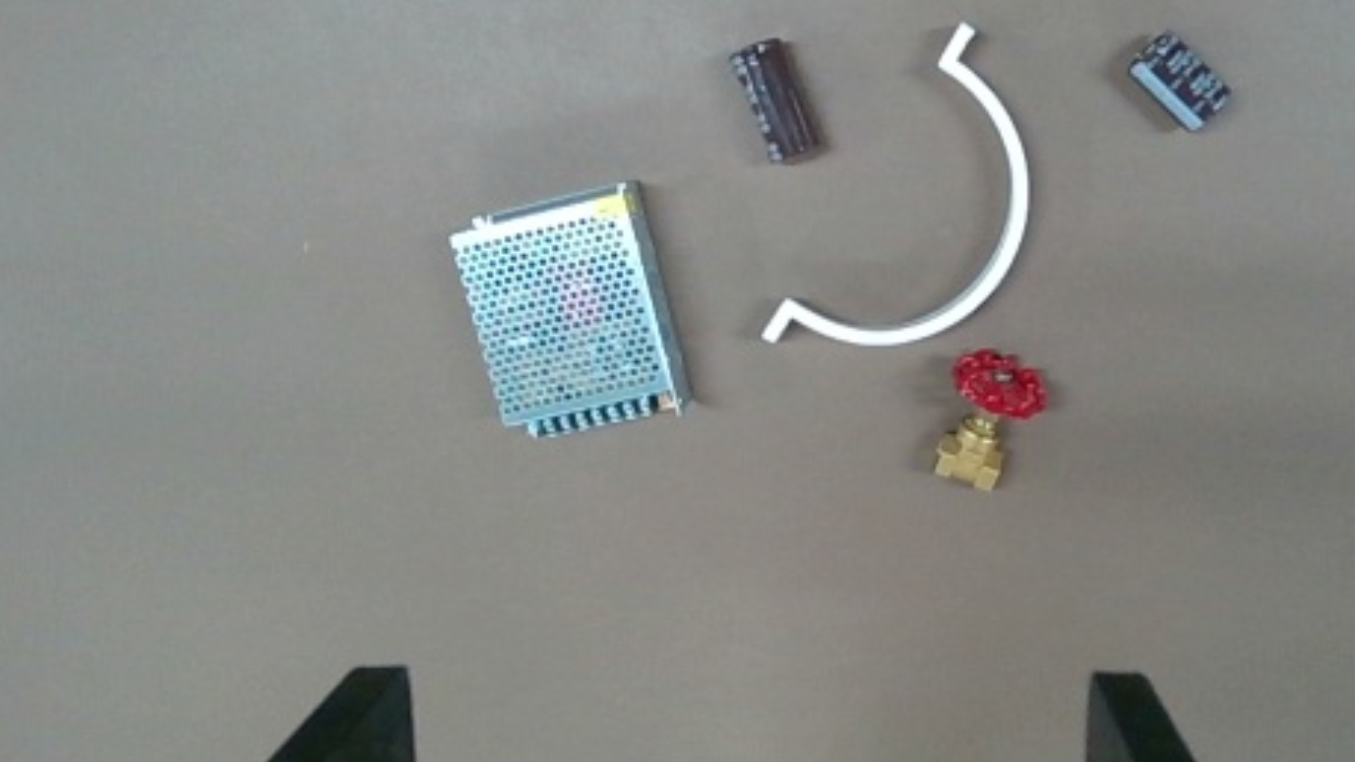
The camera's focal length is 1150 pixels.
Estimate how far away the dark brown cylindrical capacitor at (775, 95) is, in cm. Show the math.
True size ≈ 6.3 cm
Edge pixels: (755, 46), (801, 158)
Size in pixels = √((801 - 755)² + (158 - 46)²) = 121 px
Depth = focal length × true size / size in pixels = 1150 × 6.3 / 121 = 59.9 cm
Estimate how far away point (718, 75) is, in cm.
62.5
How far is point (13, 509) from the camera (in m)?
0.697
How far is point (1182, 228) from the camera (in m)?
0.621
